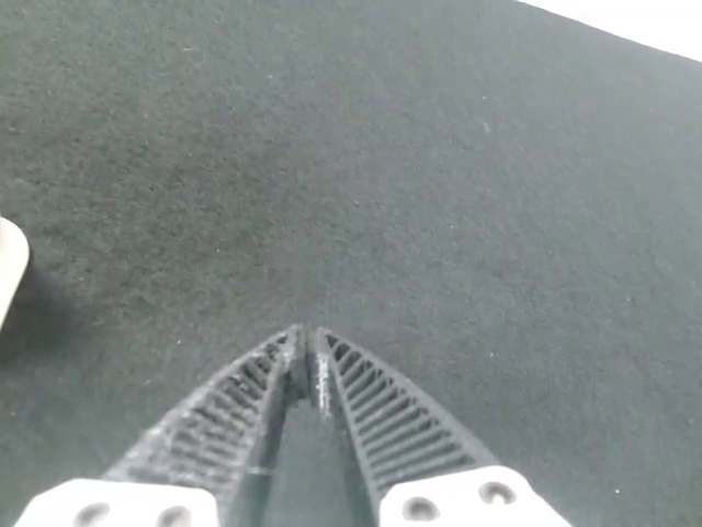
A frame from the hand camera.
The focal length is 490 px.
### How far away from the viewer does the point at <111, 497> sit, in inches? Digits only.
3.0

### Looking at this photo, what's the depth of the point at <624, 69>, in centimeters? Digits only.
39.3

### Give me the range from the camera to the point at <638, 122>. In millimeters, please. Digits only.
361

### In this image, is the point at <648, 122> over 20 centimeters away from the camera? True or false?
true

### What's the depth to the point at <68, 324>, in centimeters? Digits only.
16.6

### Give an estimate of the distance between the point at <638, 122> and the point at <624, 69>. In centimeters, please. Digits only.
6.0

